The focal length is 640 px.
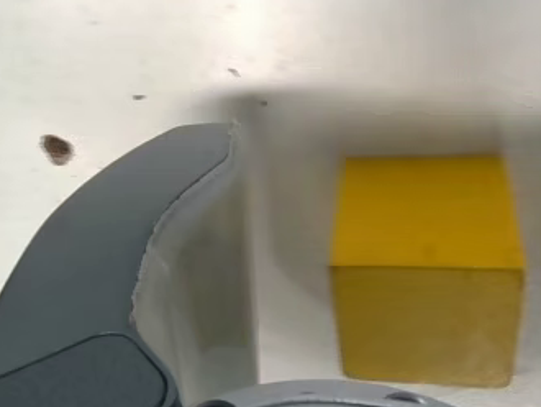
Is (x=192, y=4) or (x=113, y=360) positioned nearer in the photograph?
(x=113, y=360)

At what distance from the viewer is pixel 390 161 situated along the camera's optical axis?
165 millimetres

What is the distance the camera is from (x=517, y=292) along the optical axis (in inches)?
5.32

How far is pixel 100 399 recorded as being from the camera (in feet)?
0.224

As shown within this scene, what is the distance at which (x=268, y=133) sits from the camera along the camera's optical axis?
0.549 feet

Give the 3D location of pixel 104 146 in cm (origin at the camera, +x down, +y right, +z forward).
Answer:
(-1.6, -4.7, 17.9)

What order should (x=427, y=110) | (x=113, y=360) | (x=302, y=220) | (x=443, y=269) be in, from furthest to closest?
(x=302, y=220) → (x=427, y=110) → (x=443, y=269) → (x=113, y=360)

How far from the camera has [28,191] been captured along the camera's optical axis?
0.640 ft

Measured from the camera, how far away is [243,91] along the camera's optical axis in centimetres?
16.0

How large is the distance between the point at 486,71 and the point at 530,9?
0.016m

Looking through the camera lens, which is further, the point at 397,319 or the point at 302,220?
the point at 302,220

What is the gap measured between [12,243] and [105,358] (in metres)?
0.156

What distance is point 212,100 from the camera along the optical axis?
0.164m

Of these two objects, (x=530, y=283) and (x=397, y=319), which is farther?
(x=530, y=283)

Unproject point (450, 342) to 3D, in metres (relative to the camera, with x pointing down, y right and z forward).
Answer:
(0.031, 0.040, 0.147)

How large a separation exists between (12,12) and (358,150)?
0.094 metres

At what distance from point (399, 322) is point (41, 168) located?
112mm

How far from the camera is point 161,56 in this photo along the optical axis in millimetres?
158

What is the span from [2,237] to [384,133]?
132 mm

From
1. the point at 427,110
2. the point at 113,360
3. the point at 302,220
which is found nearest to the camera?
the point at 113,360

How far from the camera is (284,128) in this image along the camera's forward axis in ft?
0.542

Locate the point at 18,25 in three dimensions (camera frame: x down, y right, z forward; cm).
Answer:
(-4.5, -6.4, 15.9)

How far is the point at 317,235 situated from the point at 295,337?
0.155 ft
